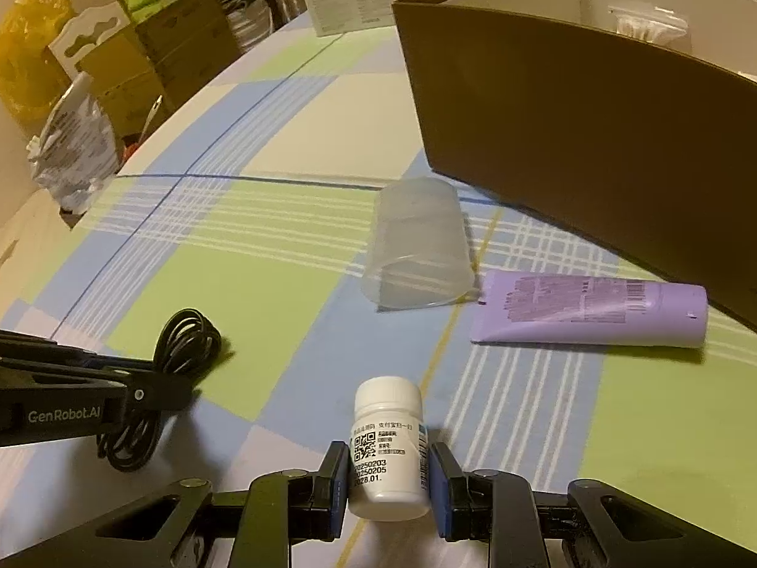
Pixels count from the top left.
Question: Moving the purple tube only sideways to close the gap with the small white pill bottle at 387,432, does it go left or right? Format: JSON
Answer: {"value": "left"}

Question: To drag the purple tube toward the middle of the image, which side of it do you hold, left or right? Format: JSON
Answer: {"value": "left"}

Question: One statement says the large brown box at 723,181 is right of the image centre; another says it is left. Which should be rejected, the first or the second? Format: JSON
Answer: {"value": "the second"}

